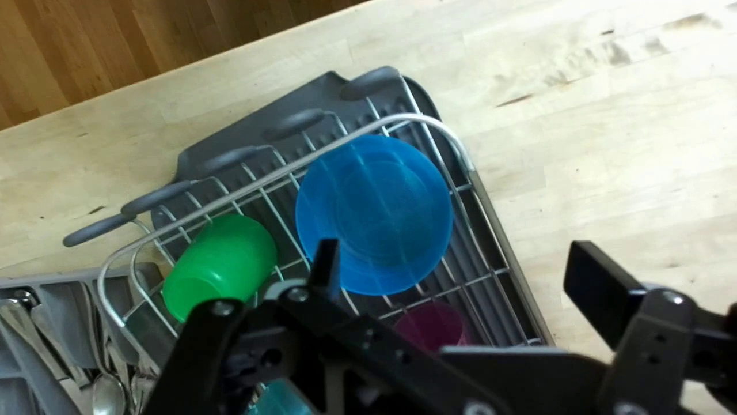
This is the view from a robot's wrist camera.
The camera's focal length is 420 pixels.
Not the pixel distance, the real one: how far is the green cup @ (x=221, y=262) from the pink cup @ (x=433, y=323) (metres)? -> Approx. 0.204 m
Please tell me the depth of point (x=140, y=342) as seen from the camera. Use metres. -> Approx. 0.371 m
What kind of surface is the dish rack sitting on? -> A light wooden countertop
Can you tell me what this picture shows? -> A black robotic gripper is over a dish rack holding colourful dishes, including a green cup and a round blue dish, with a tray of cutlery off to the left.
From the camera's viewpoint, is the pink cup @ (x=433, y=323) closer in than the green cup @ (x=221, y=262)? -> No
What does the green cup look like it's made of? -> Plastic
